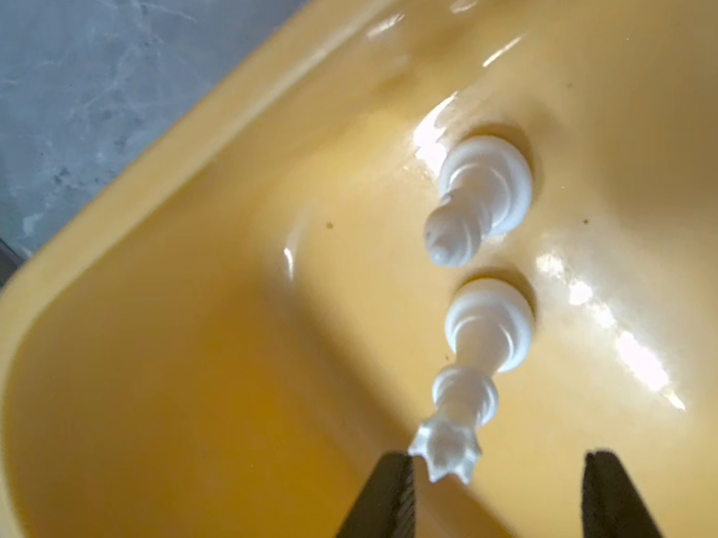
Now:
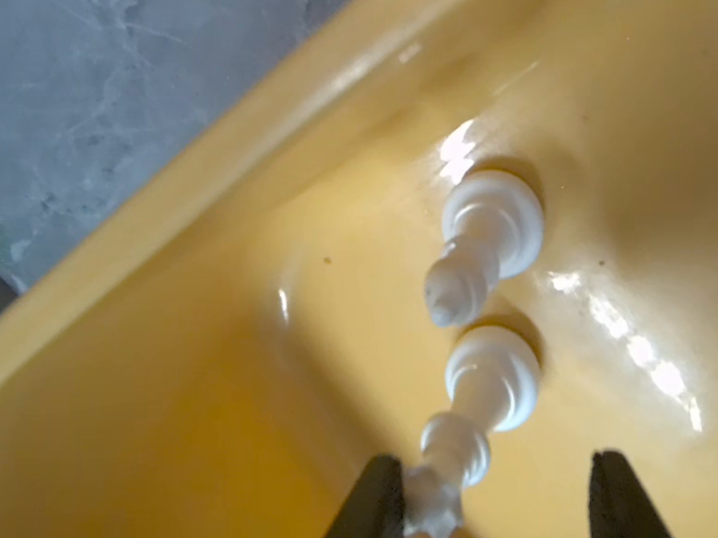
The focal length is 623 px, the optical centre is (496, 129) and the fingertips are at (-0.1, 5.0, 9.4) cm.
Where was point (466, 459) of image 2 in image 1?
[476, 402]
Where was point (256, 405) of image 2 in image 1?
[264, 364]
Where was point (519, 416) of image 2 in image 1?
[517, 359]
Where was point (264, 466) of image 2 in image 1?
[272, 422]
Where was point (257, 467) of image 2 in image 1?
[266, 422]
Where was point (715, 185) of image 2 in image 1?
[690, 146]
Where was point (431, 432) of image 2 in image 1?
[441, 384]
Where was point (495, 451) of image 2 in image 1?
[500, 390]
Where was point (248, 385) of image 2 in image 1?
[255, 344]
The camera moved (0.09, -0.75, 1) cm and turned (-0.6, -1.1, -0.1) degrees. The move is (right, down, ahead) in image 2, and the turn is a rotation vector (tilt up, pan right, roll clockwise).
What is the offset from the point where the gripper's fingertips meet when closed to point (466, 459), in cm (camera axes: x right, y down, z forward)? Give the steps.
Match in image 1: (476, 402)
Lens distortion: small
Corrected for the turn = (476, 402) rotated by (0.6, 1.1, 0.1) degrees = (488, 394)
Shift in y = 394 - 459 = -65 px
Pixels from centre = 394 - 129 = 265 px
Depth = (focal length * move down - pixels from centre * move ahead) / shift = (623 * (-0.75) - 265 * 1) / (-65) = (-467.25 - 265) / (-65) = -732.25 / (-65) = 11.3 cm
Right of the camera ≈ -0.6 cm
Down from the camera ≈ 5.6 cm
From the fingertips = (right, down, depth) - fingertips = (-0.6, 5.6, 11.3) - (-0.1, 5.0, 9.4) = (-0.5, 0.6, 1.9) cm
If I closed now, would that point be between the fingertips? maybe
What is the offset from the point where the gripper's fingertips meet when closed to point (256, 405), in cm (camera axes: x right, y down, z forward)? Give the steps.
Match in image 1: (264, 364)
Lens distortion: small
Corrected for the turn = (264, 364) rotated by (0.6, 1.1, 0.1) degrees = (278, 355)
Shift in y = 355 - 405 = -50 px
Pixels from centre = 355 - 129 = 226 px
Depth = (focal length * move down - pixels from centre * move ahead) / shift = (623 * (-0.75) - 226 * 1) / (-50) = (-467.25 - 226) / (-50) = -693.25 / (-50) = 13.9 cm
Right of the camera ≈ -5.4 cm
Down from the camera ≈ 5.8 cm
From the fingertips = (right, down, depth) - fingertips = (-5.4, 5.8, 13.9) - (-0.1, 5.0, 9.4) = (-5.3, 0.8, 4.5) cm
If I closed now, would that point be between the fingertips? no
